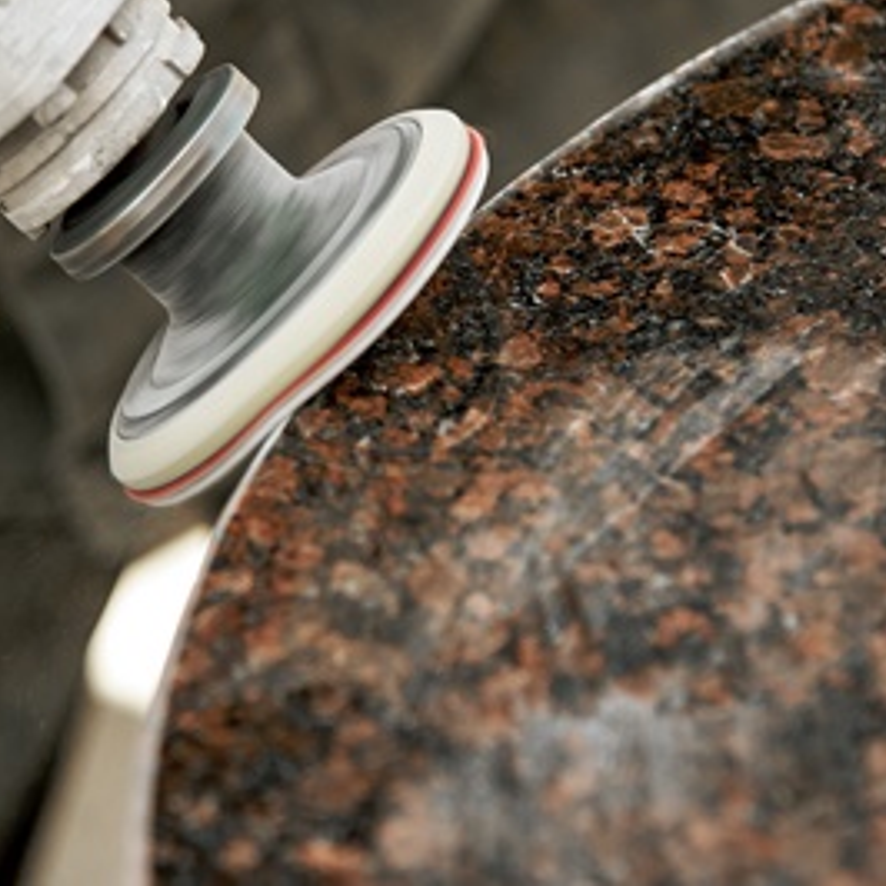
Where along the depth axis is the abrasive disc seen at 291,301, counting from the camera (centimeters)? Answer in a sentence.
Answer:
In camera coordinates, the abrasive disc seen at 291,301 has a depth of 62 centimeters.
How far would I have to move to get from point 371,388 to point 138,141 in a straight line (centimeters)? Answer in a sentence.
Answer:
From point 371,388 to point 138,141 it is 7 centimeters.
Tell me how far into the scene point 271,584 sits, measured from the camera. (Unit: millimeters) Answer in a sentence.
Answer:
Along the camera's viewing axis, point 271,584 is 573 millimeters out.
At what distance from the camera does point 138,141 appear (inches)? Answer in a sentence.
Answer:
The camera sees point 138,141 at a depth of 25 inches.
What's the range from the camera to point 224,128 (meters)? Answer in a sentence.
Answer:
Measured from the camera, point 224,128 is 0.64 meters away.
